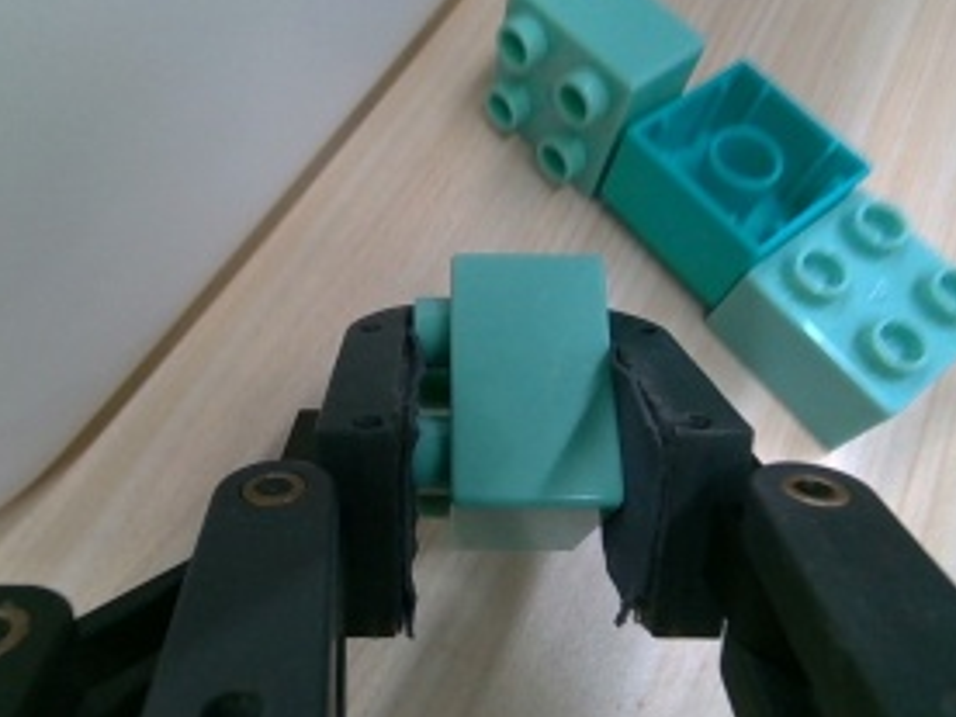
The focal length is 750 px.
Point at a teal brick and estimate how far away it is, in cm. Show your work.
Pixel: (853, 313)
Opposite edges: (775, 394), (927, 243)
Apparent size = √((927 - 775)² + (394 - 243)²) = 214 px
True size ≈ 3.6 cm
Depth = focal length · true size / apparent size = 750 · 3.6 / 214 = 12.6 cm
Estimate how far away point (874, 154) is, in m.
0.164
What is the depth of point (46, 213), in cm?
8.2
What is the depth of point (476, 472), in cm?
7.5
